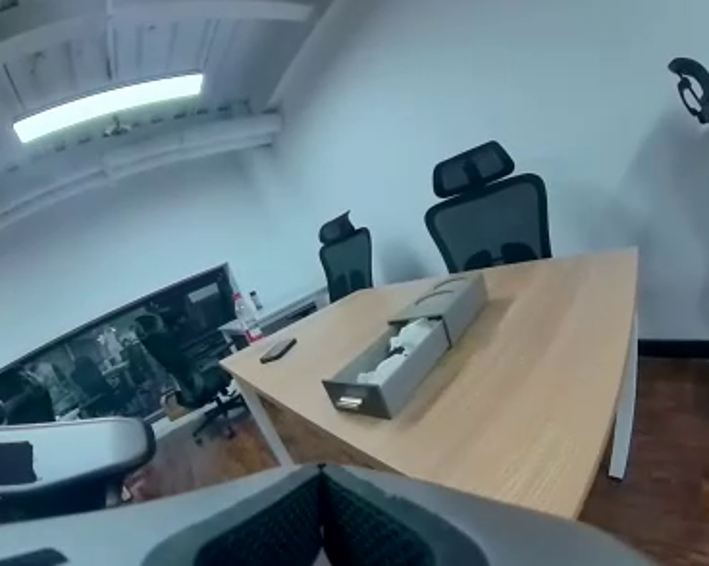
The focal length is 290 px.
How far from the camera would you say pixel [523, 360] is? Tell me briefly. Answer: Maybe 0.37 m.
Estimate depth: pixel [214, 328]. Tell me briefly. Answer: About 2.93 m from the camera.
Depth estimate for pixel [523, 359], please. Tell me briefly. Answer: Looks like 0.37 m.
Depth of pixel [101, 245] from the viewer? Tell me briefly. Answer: Approximately 2.30 m.
